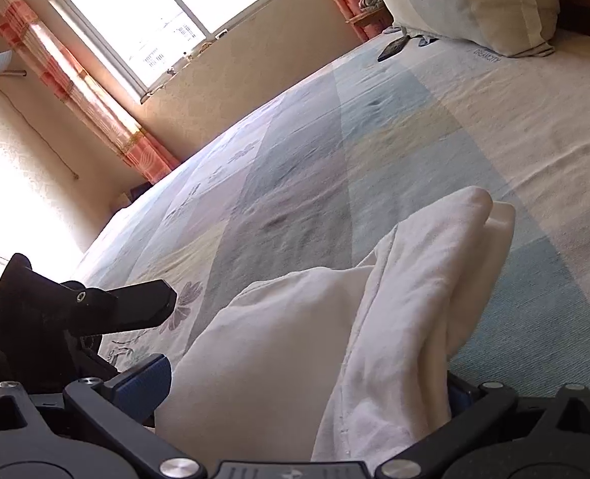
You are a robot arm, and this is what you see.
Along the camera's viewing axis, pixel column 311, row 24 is two hundred sixteen centimetres out.
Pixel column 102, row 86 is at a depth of two hundred forty-six centimetres.
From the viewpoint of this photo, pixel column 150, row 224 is one hundred twelve centimetres away.
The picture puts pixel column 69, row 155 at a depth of two hundred fifty-five centimetres.
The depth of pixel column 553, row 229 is twenty-four centimetres.
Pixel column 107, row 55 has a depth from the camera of two hundred thirty-nine centimetres.
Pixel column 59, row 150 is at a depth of two hundred forty-nine centimetres.
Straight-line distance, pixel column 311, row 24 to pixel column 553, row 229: two hundred thirty-seven centimetres.
